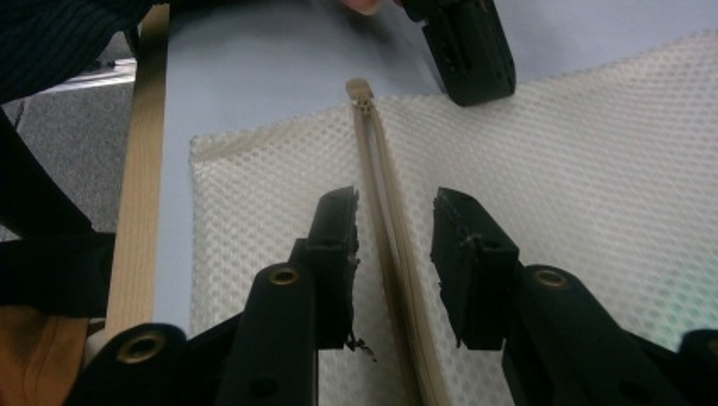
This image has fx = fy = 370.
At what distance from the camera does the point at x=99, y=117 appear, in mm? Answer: ~954 mm
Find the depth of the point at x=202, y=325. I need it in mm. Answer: ~118 mm
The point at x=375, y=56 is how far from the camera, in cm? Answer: ~18.8 cm
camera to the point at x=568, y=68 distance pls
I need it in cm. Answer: ~17.7 cm
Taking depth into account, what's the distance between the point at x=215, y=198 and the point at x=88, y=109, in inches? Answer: ~42.7 in
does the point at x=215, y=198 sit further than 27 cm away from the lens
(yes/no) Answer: No
